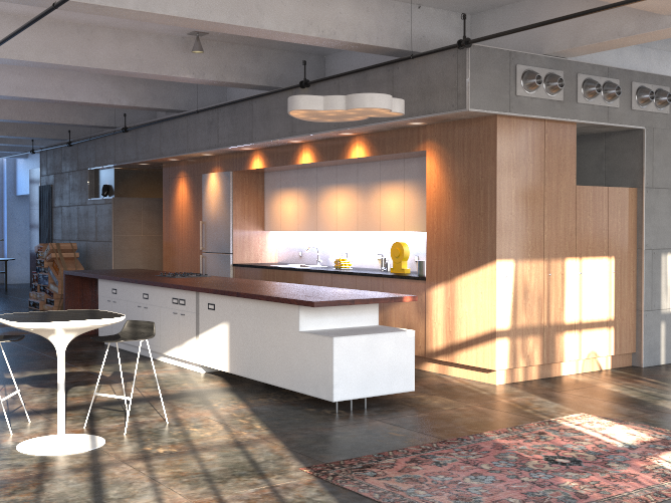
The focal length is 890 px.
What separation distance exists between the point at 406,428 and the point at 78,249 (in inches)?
477

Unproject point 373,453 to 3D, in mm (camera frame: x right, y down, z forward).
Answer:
(267, 1420, 6265)

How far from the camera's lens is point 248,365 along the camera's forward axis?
875 cm

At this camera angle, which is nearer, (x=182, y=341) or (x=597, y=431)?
(x=597, y=431)

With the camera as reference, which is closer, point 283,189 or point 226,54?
point 226,54

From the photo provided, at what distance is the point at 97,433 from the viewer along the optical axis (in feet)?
22.6

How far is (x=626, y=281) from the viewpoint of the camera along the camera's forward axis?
32.9 ft

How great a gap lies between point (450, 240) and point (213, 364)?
9.27 feet

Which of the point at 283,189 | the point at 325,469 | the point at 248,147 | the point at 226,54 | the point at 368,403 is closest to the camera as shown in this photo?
the point at 325,469

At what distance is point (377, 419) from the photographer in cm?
738

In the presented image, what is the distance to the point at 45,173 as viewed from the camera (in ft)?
63.6

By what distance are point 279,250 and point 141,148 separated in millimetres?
3207

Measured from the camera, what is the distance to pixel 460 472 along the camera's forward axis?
5.74m

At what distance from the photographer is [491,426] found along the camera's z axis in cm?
711

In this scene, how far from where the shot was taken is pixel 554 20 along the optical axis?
7.44m

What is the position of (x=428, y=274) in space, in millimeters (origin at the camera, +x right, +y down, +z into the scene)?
(1016, 252, 9717)

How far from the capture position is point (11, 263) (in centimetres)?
2514

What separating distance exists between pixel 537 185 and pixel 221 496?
17.2 ft

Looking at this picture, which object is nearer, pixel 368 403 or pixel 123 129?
pixel 368 403

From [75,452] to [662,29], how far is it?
6059mm

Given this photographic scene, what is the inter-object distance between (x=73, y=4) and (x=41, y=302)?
10.7m

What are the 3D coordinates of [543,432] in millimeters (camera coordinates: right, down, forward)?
(1603, 1389, 6830)

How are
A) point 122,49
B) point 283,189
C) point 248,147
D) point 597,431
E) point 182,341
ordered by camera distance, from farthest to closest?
point 283,189
point 248,147
point 122,49
point 182,341
point 597,431
